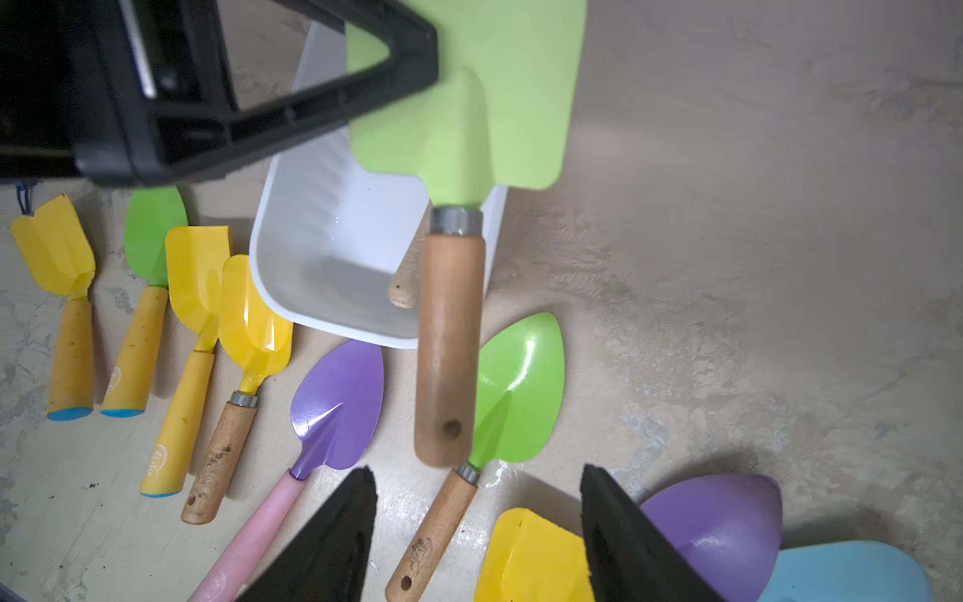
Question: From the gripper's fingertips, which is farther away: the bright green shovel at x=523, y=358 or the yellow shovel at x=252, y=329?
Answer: yellow shovel

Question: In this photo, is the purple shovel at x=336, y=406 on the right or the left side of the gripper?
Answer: left

